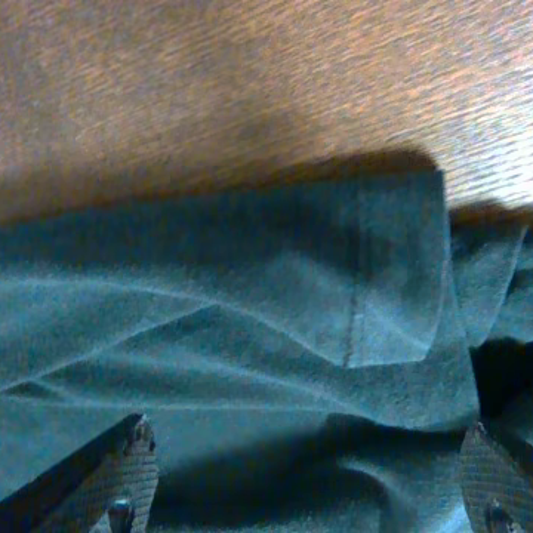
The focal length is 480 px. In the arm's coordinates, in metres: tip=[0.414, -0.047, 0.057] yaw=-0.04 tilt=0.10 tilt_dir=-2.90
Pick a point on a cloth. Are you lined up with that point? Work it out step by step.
Cloth: pixel (314, 330)
Spot straight below the gripper: (323, 329)
Error right in the picture ≈ -0.003 m
Error up in the picture ≈ -0.001 m
Picture right, in the arm's axes = (cos(yaw), sin(yaw)) = (cos(-0.04), sin(-0.04)) = (0.999, -0.040)
Picture up, in the arm's axes = (-sin(yaw), cos(yaw)) = (0.040, 0.999)
Move = error right × picture right + error up × picture up = -0.003 × (0.999, -0.040) + (-0.001) × (0.040, 0.999) = (-0.003, -0.001) m
Goal = tip + move = (0.414, -0.047) + (-0.003, -0.001) = (0.411, -0.048) m
Length of the move = √((-0.003)² + (-0.001)²) = 0.003 m
Lined up (within 0.02 m)? 0.003 < 0.02, so yes
